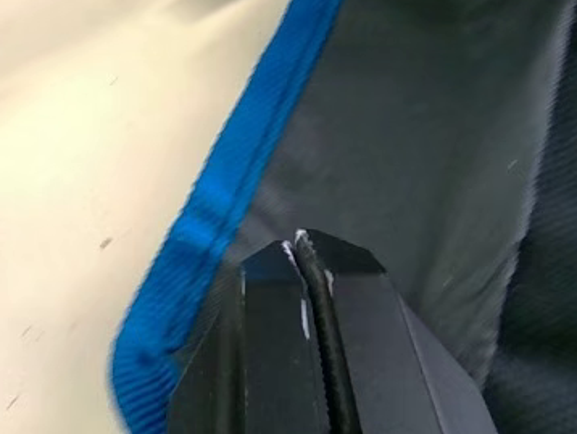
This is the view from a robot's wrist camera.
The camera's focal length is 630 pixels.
1. what depth is pixel x=68, y=13 at
Roughly is fine.
16 centimetres.
2. Between pixel x=211, y=373 and pixel x=379, y=220, which is nearer the lens?
Pixel x=211, y=373.
3. What's the distance between pixel x=63, y=29 and pixel x=379, y=220? Roughly is fine.
10 centimetres.
4. Range to pixel x=118, y=73? Roughly is fine.
14 centimetres.
